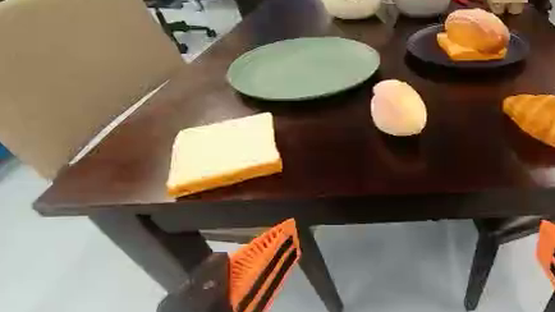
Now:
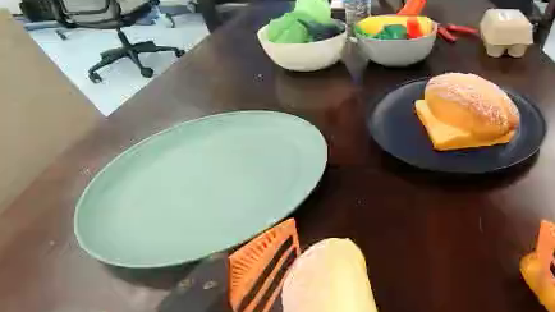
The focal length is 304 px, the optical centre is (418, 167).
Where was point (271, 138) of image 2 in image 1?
[338, 51]
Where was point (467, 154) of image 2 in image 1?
[472, 62]
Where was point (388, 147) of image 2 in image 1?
[420, 55]
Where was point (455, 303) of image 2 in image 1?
[463, 121]
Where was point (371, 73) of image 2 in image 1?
[400, 24]
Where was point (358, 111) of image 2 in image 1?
[392, 46]
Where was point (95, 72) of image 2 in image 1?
hidden
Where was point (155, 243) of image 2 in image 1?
[281, 93]
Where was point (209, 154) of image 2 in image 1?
[297, 59]
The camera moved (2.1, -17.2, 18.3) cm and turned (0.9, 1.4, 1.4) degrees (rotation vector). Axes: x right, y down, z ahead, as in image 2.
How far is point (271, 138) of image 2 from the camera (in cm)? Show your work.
Same point in image 1: (338, 51)
Lens distortion: small
Without the rotation = (338, 51) rotated by (-0.9, -1.4, -1.4) degrees = (328, 58)
Disparity in y = 58 - 138 = -80 px
Pixels from centre = 58 - 167 = -109 px
Depth = (focal length * move down - pixels from centre * move ahead) / disparity = (304 * (-17.2) - (-109) * 18.3) / (-80) = (-5228.8 - (-1994.7)) / (-80) = -3234.1 / (-80) = 40.4 cm
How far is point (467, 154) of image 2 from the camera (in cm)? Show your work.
Same point in image 1: (472, 62)
Lens distortion: small
Without the rotation = (472, 62) rotated by (-0.9, -1.4, -1.4) degrees = (462, 67)
Disparity in y = 67 - 154 = -87 px
Pixels from centre = 67 - 167 = -100 px
Depth = (focal length * move down - pixels from centre * move ahead) / disparity = (304 * (-17.2) - (-100) * 18.3) / (-87) = (-5228.8 - (-1830)) / (-87) = -3398.8 / (-87) = 39.1 cm
